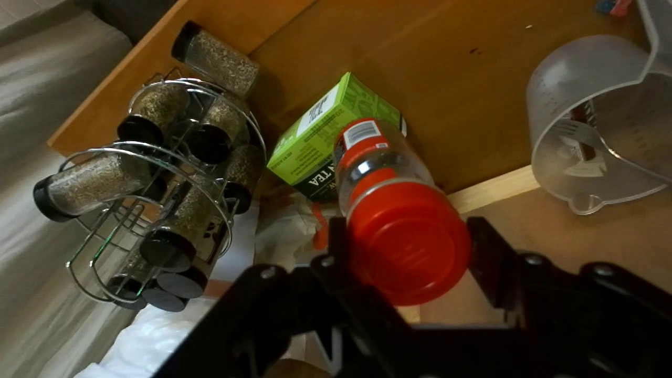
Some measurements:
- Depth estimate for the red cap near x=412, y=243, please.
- about 14.9 centimeters
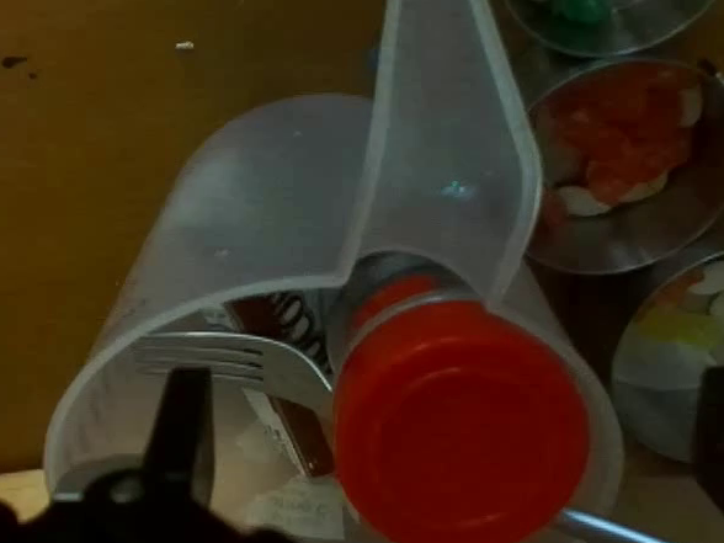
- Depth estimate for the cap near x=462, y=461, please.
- about 18.7 centimeters
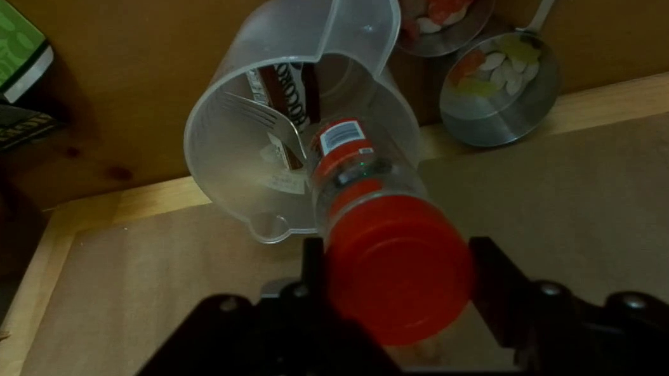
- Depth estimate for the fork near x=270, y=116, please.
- about 32.3 centimeters
